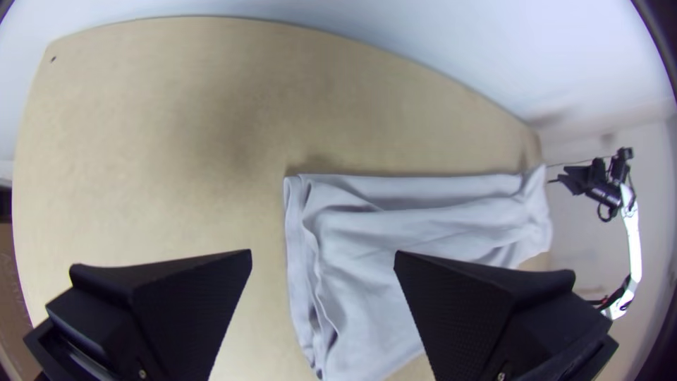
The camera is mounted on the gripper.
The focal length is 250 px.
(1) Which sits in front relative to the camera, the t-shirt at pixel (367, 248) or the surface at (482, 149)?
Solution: the t-shirt at pixel (367, 248)
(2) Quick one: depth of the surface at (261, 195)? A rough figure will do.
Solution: 7 in
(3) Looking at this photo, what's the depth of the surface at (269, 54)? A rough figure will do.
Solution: 7 in
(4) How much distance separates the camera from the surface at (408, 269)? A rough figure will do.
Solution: 4 in
